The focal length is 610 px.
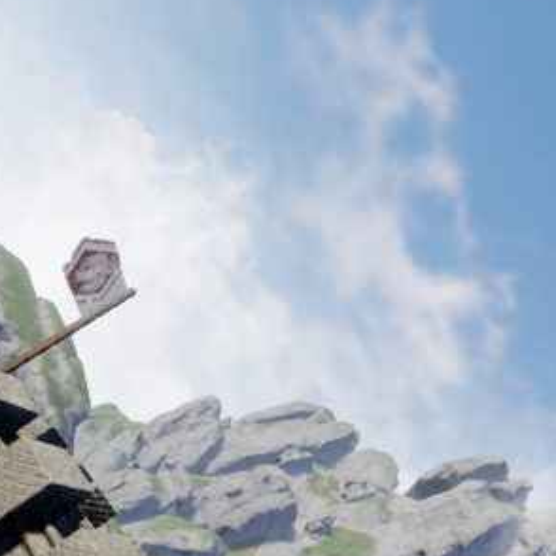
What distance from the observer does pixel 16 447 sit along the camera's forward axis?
1124 cm

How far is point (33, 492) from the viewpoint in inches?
414

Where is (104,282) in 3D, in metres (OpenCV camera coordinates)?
(-4.45, 0.23, 15.12)

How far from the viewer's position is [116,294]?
15.8 metres

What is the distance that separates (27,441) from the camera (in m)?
11.4

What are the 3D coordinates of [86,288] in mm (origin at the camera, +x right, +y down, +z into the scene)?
(-4821, 365, 14728)

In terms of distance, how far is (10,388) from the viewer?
42.8 feet

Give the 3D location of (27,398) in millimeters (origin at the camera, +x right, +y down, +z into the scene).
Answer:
(-5868, 2853, 13338)

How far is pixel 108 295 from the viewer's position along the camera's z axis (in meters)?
15.6

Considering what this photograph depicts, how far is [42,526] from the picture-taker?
1058 centimetres

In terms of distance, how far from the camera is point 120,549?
1038 cm

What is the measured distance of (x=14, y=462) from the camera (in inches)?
433
